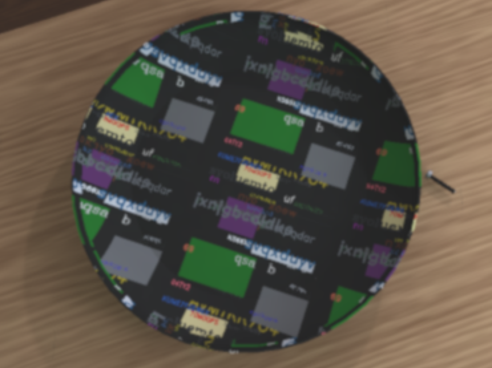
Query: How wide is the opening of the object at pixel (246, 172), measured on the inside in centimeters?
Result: 24.8cm.
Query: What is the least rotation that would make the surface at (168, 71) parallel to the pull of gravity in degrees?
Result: 60 deg.
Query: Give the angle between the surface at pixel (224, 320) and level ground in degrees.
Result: 30 deg.
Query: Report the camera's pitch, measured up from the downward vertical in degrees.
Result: 12 deg.
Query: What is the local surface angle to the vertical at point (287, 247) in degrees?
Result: 90 deg.
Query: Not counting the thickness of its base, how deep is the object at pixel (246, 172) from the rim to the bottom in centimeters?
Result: 2.7cm.
